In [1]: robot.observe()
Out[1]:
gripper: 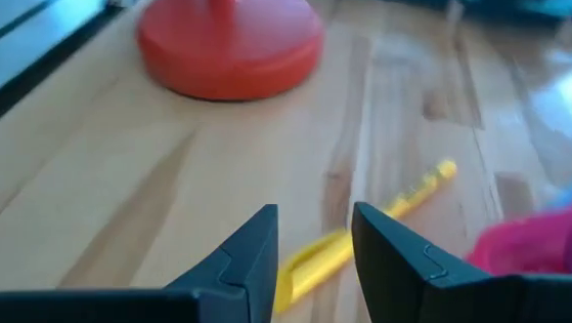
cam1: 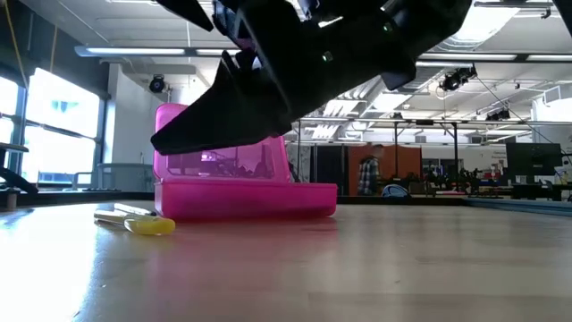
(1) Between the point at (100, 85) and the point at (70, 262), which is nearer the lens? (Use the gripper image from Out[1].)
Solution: The point at (70, 262).
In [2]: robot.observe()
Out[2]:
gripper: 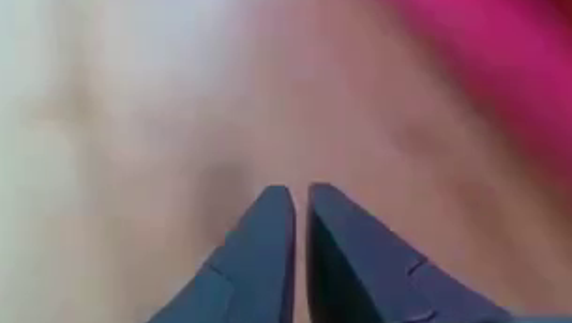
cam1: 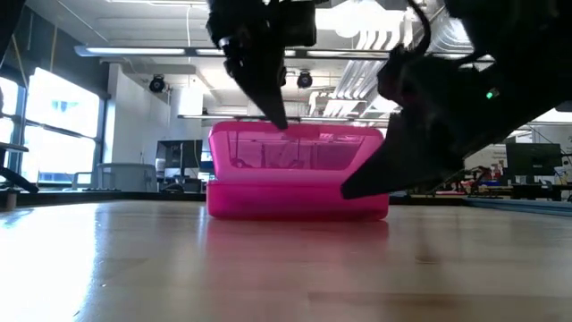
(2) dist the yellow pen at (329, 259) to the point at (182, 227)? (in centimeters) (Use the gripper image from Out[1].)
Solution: 8 centimeters.
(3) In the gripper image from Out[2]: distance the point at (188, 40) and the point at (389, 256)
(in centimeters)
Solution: 13 centimeters.
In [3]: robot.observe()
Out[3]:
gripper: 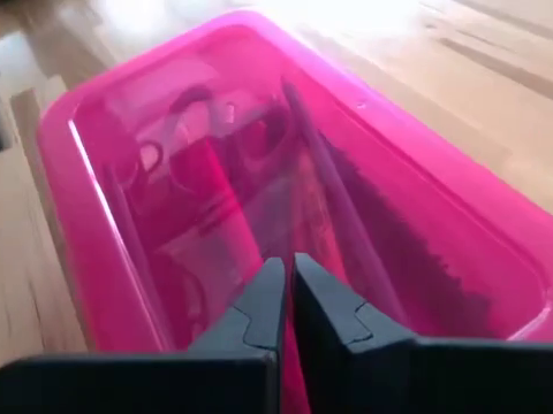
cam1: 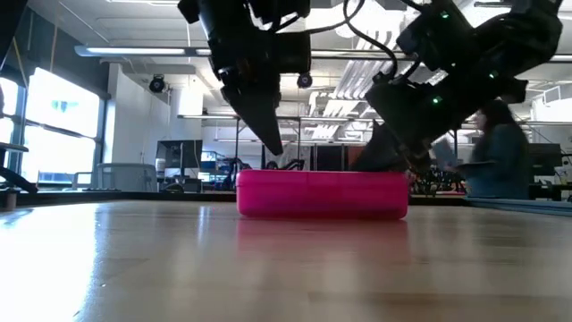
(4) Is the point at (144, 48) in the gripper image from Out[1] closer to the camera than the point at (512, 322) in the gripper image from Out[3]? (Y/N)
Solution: N.
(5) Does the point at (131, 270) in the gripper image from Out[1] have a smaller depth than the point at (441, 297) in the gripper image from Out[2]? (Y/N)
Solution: N.
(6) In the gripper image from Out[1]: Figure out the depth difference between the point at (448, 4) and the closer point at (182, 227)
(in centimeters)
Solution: 18 centimeters.
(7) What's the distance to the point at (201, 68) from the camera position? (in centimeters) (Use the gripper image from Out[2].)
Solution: 19 centimeters.
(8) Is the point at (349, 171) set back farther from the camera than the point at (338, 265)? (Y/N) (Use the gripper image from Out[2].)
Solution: Y.
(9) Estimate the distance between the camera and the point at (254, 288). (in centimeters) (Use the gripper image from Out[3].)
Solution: 8 centimeters.
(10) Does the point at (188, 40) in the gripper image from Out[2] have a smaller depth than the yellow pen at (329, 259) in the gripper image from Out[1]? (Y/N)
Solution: N.
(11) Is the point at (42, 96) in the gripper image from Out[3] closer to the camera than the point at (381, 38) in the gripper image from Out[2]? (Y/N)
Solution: N.
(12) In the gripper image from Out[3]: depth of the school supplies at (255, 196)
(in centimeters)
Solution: 18 centimeters.
